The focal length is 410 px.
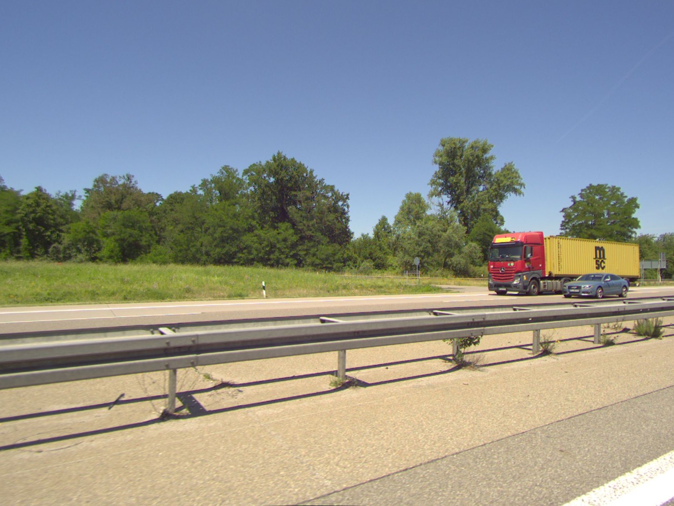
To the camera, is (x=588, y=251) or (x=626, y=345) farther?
(x=588, y=251)

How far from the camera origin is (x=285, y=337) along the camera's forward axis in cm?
430

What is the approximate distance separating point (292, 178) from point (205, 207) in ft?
57.4

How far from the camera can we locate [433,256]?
77.8 metres

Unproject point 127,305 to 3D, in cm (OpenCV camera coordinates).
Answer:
(-829, 197, 1600)

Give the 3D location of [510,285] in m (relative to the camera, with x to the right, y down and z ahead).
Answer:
(11.30, 2.05, 27.68)

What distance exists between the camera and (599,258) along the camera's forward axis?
31.5 meters

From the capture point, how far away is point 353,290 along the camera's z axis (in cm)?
2797

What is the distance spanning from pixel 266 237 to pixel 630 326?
68.1 m

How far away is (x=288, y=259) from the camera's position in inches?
2754

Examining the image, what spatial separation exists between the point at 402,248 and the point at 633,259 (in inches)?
1657

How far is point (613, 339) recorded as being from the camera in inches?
327

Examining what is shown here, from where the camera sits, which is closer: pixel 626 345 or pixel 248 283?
pixel 626 345

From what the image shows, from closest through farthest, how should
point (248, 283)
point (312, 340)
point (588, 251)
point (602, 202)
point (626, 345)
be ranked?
point (312, 340) < point (626, 345) < point (248, 283) < point (588, 251) < point (602, 202)

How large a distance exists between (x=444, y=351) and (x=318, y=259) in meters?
67.4

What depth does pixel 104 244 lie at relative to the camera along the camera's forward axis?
73758 millimetres

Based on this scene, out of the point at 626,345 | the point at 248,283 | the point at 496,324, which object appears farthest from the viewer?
the point at 248,283

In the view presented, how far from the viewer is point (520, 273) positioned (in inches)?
1070

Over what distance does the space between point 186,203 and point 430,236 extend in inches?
1778

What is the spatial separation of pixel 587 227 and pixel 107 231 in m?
87.0

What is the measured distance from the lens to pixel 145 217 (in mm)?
77061

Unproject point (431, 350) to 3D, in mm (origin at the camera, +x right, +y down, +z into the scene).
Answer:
(1550, 1548, 6960)

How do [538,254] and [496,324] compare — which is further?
[538,254]
